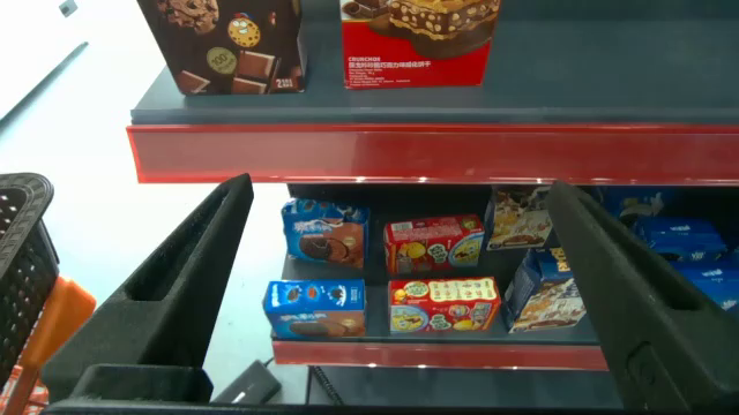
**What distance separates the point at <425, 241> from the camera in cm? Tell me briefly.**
Maybe 59.2 centimetres.

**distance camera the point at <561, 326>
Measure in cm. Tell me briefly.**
The point at <561, 326> sits about 56.9 centimetres away.

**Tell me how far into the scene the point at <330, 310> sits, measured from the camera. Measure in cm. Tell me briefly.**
The depth is 51.0 centimetres.

